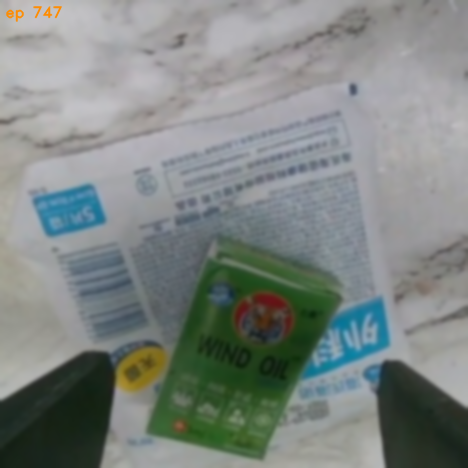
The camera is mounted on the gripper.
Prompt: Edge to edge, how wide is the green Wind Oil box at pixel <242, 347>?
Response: Roughly 0.034 m

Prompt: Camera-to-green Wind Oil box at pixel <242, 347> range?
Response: Roughly 0.162 m

